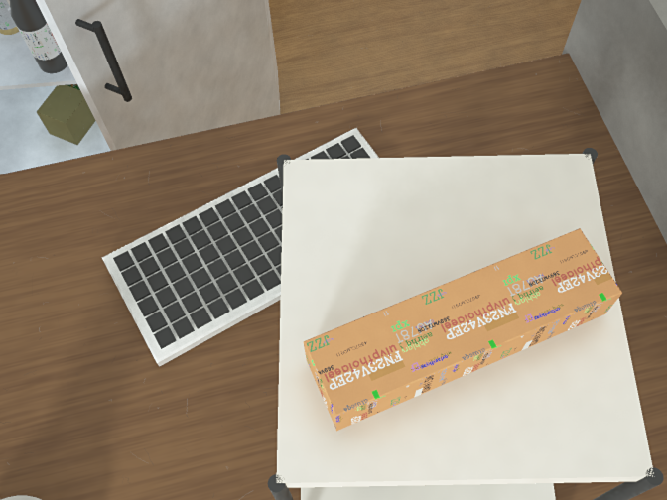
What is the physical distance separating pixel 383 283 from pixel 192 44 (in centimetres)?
76.9

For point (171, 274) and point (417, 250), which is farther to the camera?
point (171, 274)

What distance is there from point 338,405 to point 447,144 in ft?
1.54

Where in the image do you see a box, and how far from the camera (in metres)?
(459, 327), 0.436 metres

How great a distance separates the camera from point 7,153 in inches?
68.60

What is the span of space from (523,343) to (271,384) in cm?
31.6

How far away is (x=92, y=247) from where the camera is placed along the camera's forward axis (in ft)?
2.55

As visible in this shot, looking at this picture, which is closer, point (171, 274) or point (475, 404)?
point (475, 404)

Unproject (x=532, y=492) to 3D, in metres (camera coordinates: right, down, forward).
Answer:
(0.170, 0.207, 0.641)

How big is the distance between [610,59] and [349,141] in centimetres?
28.7

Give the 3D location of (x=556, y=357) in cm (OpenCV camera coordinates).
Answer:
(13.7, 6.6, 46.3)

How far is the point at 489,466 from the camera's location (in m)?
0.43

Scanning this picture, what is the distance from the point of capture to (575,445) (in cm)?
43.8

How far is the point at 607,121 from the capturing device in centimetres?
82.5

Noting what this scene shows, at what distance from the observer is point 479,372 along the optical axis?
46.0 cm

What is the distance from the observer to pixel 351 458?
43.8cm

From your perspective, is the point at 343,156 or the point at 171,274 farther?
the point at 343,156

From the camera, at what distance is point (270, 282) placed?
2.412 feet
